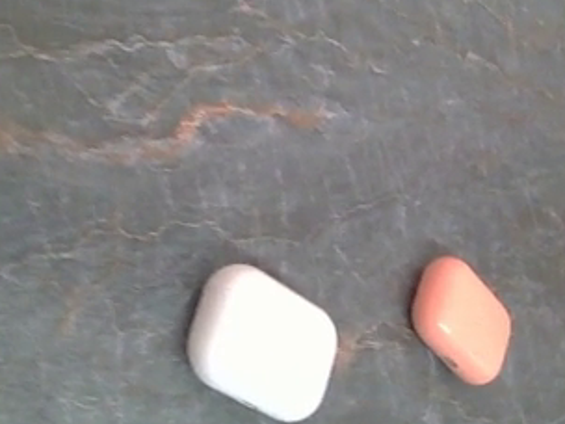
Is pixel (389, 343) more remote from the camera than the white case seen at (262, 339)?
Yes.
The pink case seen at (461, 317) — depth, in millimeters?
About 336 mm.
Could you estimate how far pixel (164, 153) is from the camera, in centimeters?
About 26.3 cm.
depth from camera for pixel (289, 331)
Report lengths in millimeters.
About 263 mm.
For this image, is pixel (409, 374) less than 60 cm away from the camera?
Yes.
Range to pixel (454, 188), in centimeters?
About 39.0 cm.
